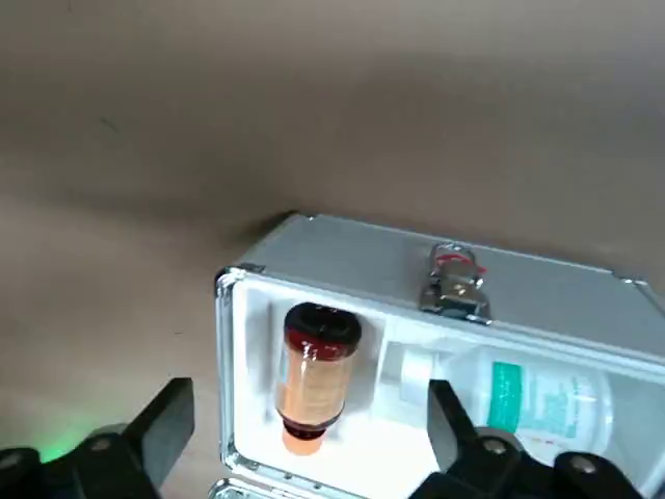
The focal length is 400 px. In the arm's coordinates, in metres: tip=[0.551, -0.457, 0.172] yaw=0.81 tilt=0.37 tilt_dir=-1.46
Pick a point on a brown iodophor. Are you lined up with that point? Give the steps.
Brown iodophor: at (314, 379)
Where the gripper would land: (345, 313)
Gap right in the picture ≈ -0.017 m
Gap up in the picture ≈ -0.042 m
Picture right, in the arm's axes = (cos(yaw), sin(yaw)) = (cos(0.81), sin(0.81)) = (0.689, 0.724)
Picture up, in the arm's axes = (-sin(yaw), cos(yaw)) = (-0.724, 0.689)
Move = gap right × picture right + gap up × picture up = -0.017 × (0.689, 0.724) + (-0.042) × (-0.724, 0.689) = (0.019, -0.041) m
New position = tip + move = (0.551, -0.457) + (0.019, -0.041) = (0.570, -0.498) m
Length of the move = √(0.019² + (-0.041)²) = 0.045 m
Lined up (within 0.02 m)? 0.045 ≥ 0.02, so no
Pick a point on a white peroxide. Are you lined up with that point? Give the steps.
White peroxide: at (535, 399)
Where the gripper would land: (345, 313)
Gap right in the picture ≈ 0.095 m
Gap up in the picture ≈ -0.033 m
Picture right, in the arm's axes = (cos(yaw), sin(yaw)) = (cos(0.81), sin(0.81)) = (0.689, 0.724)
Picture up, in the arm's axes = (-sin(yaw), cos(yaw)) = (-0.724, 0.689)
Move = gap right × picture right + gap up × picture up = 0.095 × (0.689, 0.724) + (-0.033) × (-0.724, 0.689) = (0.089, 0.046) m
New position = tip + move = (0.551, -0.457) + (0.089, 0.046) = (0.640, -0.411) m
Length of the move = √(0.089² + 0.046²) = 0.100 m
Lined up (within 0.02 m)? 0.100 ≥ 0.02, so no
